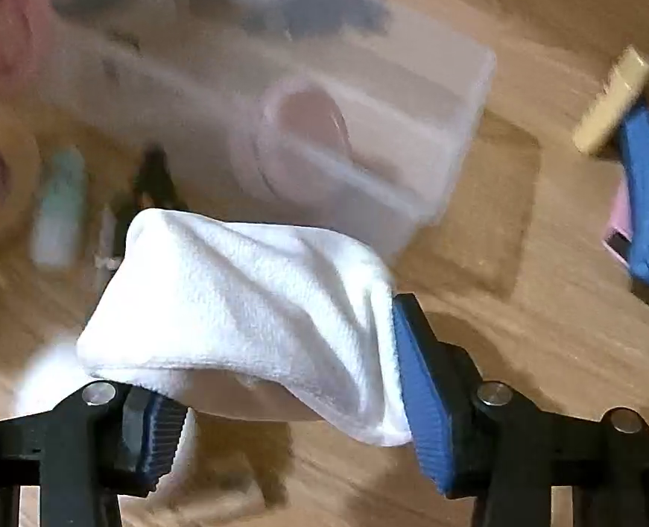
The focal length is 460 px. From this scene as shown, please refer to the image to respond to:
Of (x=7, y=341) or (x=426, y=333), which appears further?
(x=7, y=341)

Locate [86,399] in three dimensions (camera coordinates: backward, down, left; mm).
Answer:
(-74, 27, 43)

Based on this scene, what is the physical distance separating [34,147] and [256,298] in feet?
0.567

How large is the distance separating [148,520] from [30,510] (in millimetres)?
49

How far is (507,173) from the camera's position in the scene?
0.301 m

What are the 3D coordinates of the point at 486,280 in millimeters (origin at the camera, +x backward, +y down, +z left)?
(-246, 12, -91)

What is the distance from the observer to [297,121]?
0.197 meters

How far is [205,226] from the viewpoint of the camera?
0.335ft

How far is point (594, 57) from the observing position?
315mm

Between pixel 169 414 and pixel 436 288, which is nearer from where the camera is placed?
pixel 169 414

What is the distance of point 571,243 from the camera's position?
278mm

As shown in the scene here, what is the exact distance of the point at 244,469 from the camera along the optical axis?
0.160 meters

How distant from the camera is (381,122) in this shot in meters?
0.297

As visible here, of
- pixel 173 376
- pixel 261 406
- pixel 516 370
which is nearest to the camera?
pixel 173 376

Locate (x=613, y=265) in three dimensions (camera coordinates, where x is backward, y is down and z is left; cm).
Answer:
(-27.5, 0.9, -20.2)

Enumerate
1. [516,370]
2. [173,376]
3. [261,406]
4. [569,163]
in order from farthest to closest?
[569,163] > [516,370] > [261,406] > [173,376]

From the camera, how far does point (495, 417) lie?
7.4 cm

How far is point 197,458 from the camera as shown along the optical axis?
160 mm

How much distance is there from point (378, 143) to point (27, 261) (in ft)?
0.715

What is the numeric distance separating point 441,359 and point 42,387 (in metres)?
0.131

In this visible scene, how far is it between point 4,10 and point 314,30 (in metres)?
0.208

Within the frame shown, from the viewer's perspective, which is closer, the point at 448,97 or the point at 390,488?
the point at 390,488

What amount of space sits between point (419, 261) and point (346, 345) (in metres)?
0.152
